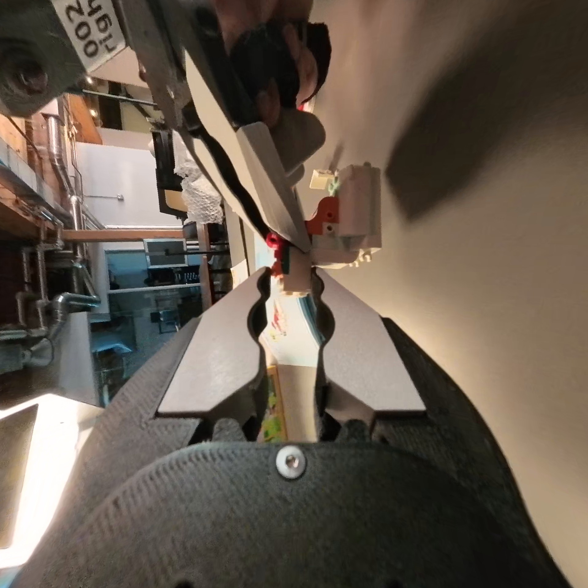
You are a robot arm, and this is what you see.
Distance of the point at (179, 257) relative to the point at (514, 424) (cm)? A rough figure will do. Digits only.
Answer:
227
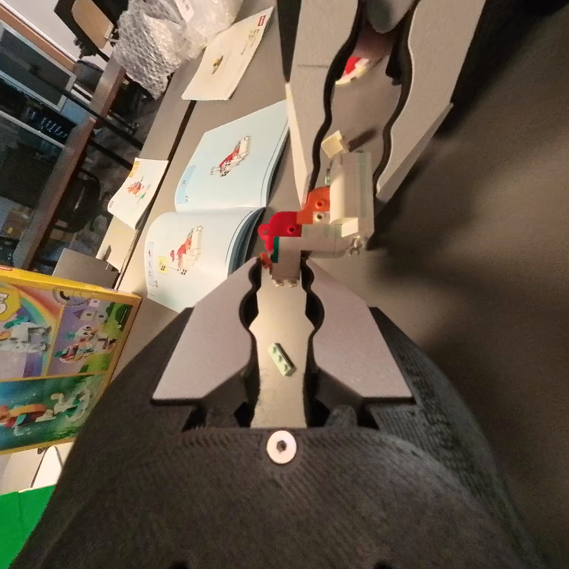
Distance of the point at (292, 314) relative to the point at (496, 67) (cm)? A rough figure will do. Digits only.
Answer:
20
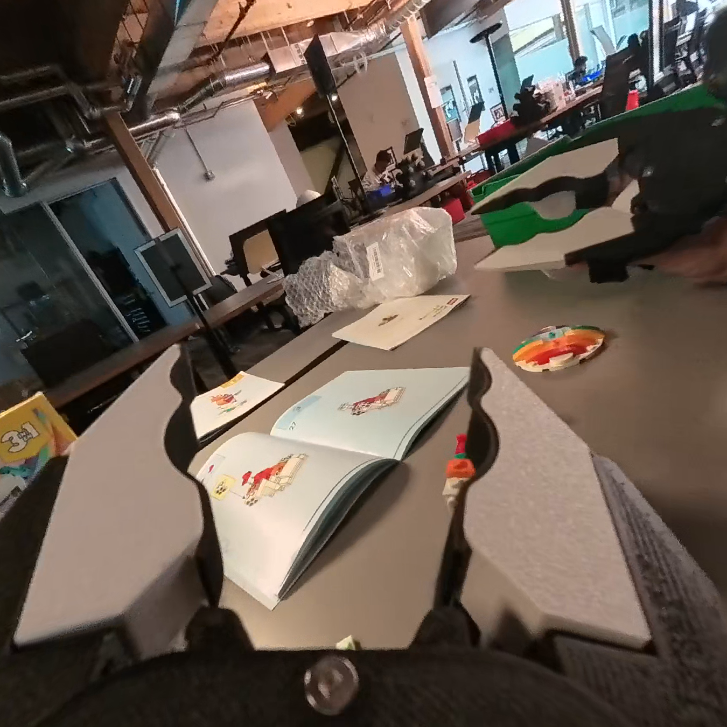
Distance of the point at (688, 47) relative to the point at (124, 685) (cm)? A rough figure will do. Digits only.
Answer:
551
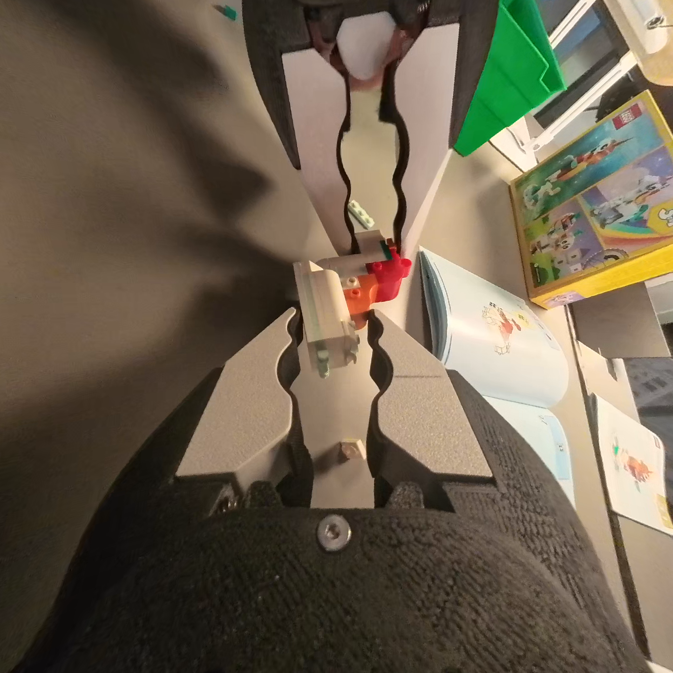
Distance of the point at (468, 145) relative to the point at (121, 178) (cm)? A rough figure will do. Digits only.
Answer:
37
